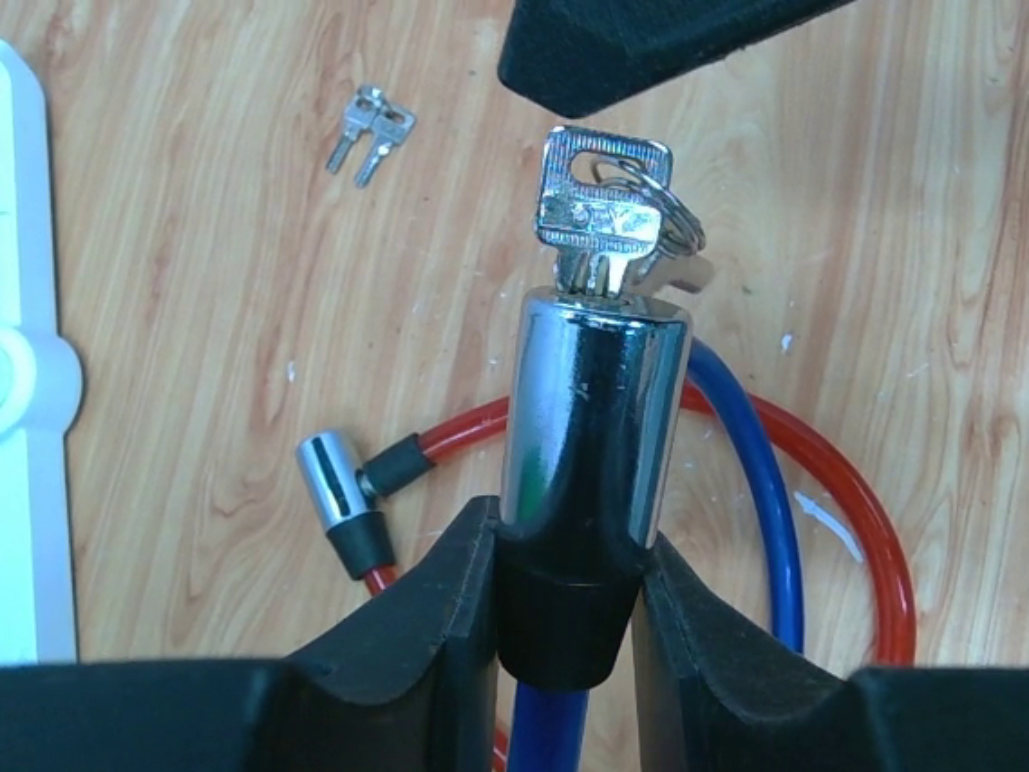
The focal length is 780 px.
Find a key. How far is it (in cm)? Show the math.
Position in the image: (393, 122)
Endpoints: (356, 185), (400, 108)
Size in the image = √((400 - 356)² + (185 - 108)²) = 89 px
Real size ≈ 4.1 cm
Depth = focal length × real size / size in the image = 780 × 4.1 / 89 = 35.9 cm
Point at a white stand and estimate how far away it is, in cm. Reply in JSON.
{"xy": [4, 380], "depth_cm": 35.4}
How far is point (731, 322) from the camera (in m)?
0.31
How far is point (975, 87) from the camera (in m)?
0.30
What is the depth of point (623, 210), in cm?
10.5
